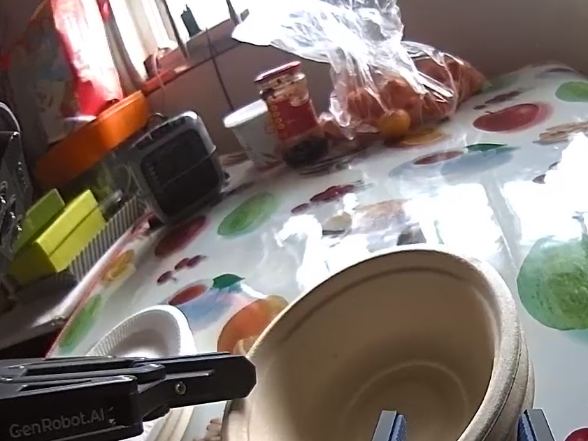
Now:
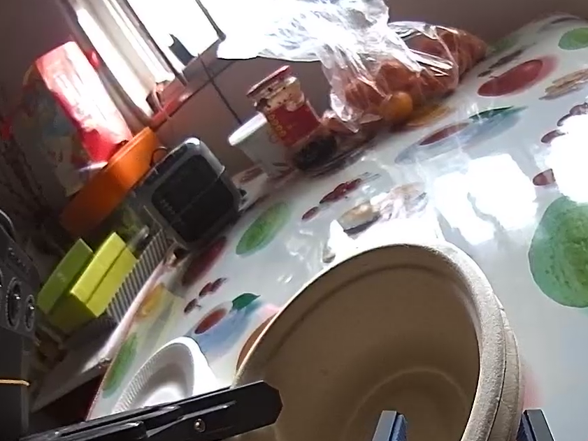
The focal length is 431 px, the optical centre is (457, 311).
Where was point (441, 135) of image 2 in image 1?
[435, 159]
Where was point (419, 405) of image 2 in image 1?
[420, 395]
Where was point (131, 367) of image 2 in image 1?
[95, 328]
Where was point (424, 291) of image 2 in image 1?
[444, 295]
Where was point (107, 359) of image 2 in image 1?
[62, 317]
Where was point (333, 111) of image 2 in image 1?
[330, 114]
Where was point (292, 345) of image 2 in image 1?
[306, 325]
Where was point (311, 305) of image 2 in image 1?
[331, 292]
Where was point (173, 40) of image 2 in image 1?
[186, 9]
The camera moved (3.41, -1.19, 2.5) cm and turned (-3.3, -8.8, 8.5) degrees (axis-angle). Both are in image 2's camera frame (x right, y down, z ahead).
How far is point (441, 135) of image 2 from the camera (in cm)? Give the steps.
In image 1: (435, 159)
Lens distortion: too large to triangulate
Depth by eye ≈ 40.0 cm
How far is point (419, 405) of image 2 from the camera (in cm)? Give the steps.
In image 1: (420, 395)
Lens distortion: small
Corrected for the turn = (420, 395) rotated by (3.3, 8.8, -8.5) degrees = (497, 369)
Disparity in x = 497 - 419 = 78 px
Pixels from centre = 497 - 457 = 40 px
Depth = (focal length × move right - pixels from centre × move ahead) / disparity = (431 × 3.41 - 40 × 2.5) / 78 = (1469.71 - 100) / 78 = 1369.71 / 78 = 17.6 cm
